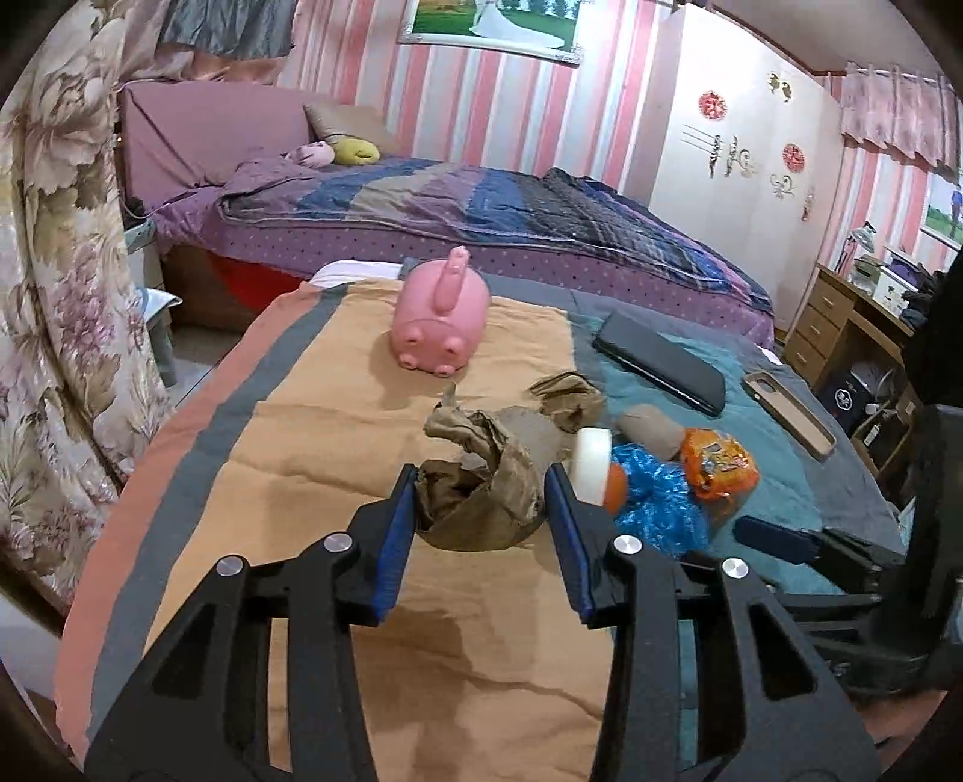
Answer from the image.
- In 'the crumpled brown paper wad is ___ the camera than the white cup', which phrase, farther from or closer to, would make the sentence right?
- Closer to
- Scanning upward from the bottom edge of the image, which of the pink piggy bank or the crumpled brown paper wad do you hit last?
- The pink piggy bank
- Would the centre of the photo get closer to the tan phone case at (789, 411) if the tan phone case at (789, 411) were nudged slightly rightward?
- No
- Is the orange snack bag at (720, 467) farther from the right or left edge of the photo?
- Left
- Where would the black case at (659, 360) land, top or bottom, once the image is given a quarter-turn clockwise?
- Bottom
